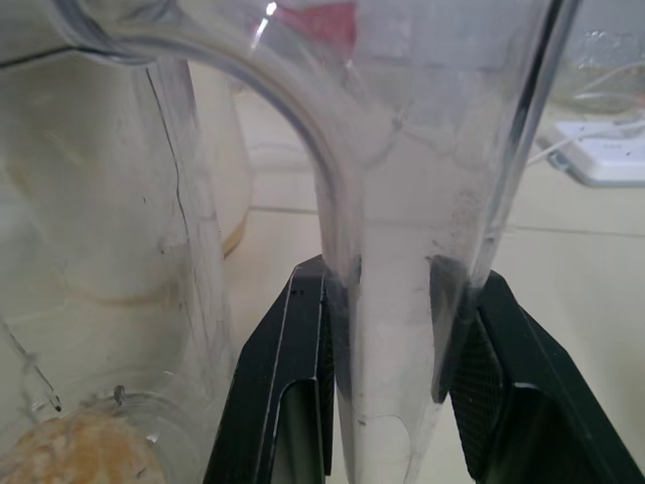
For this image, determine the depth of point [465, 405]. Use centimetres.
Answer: Somewhere near 7.0cm.
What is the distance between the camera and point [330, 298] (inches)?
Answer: Point [330, 298] sits about 2.8in away.
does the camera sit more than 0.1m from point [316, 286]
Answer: No
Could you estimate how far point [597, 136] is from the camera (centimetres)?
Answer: Approximately 39.3cm.
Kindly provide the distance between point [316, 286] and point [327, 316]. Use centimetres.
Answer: Straight line: 0.6cm.
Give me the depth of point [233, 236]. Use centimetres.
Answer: 27.5cm or so.
